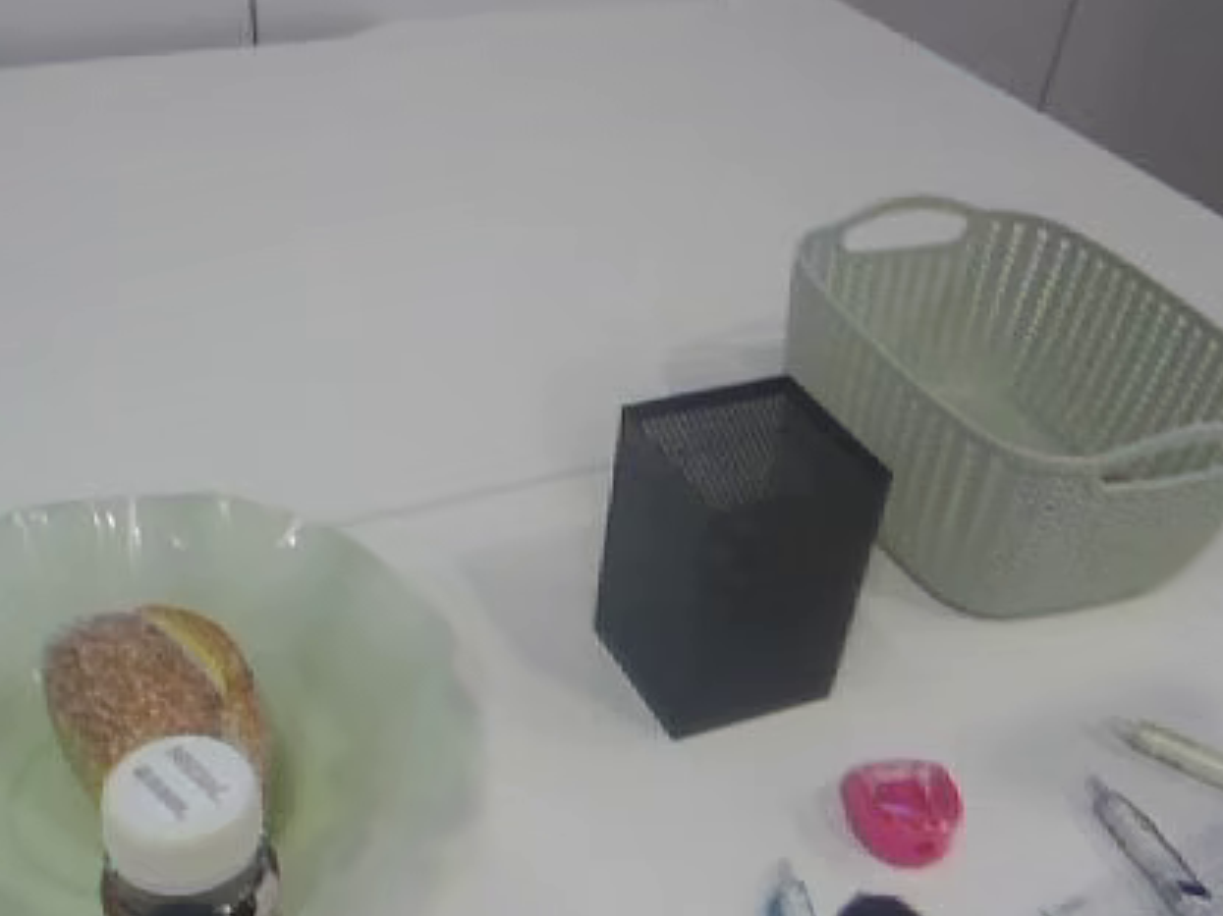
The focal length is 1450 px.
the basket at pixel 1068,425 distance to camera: 27.5 inches
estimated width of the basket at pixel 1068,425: 8.5 inches
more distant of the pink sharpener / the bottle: the pink sharpener
